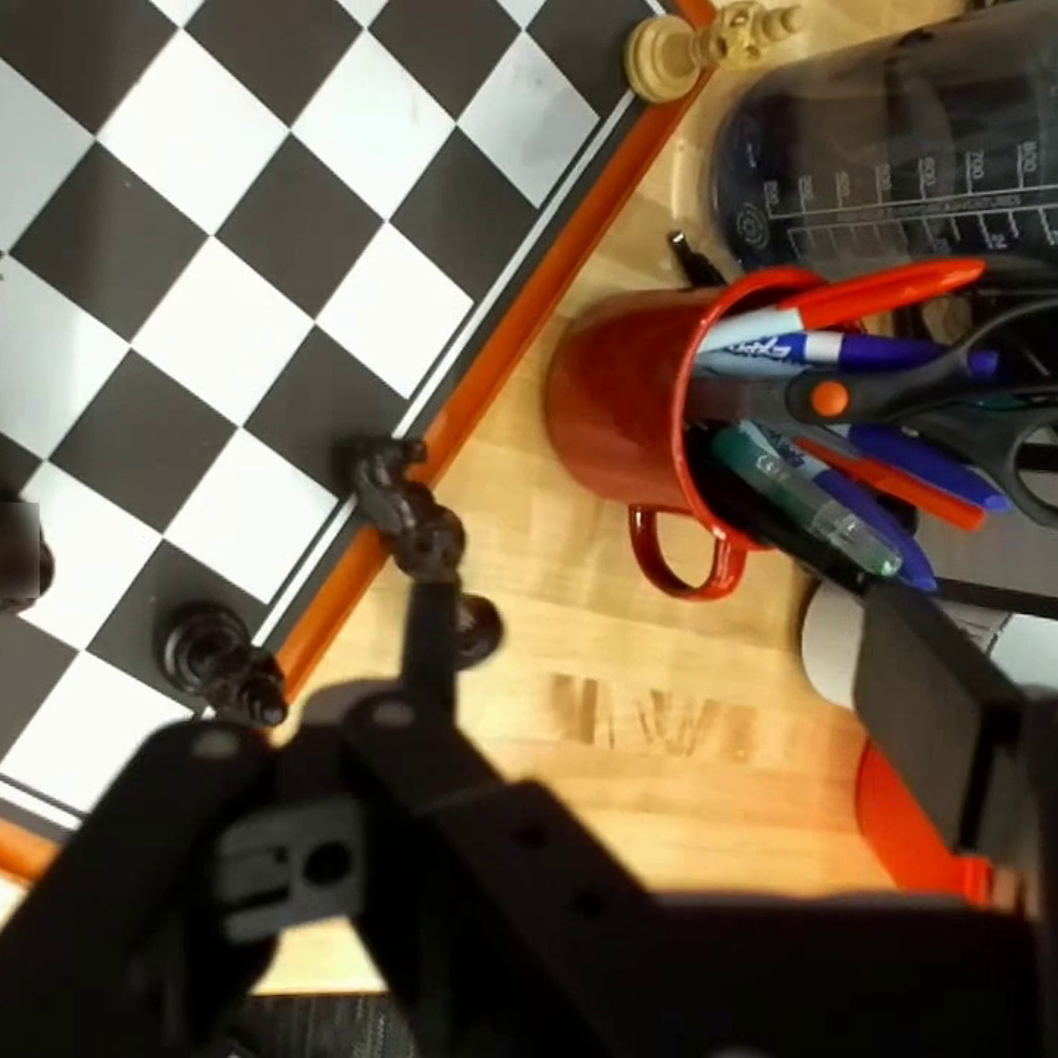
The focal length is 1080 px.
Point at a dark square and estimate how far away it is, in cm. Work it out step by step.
Position in the image: (110, 244)
Edges: (70, 297), (151, 190)
Span in the image = √((151 − 70)² + (297 − 190)²) = 134 px
Real span ≈ 3.7 cm
Depth = focal length × real span ÷ span in the image = 1080 × 3.7 ÷ 134 = 29.8 cm
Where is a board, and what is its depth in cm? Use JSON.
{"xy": [175, 222], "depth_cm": 30.5}
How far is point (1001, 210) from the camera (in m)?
0.321
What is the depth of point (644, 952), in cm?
7.8
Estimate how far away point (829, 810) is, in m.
0.514
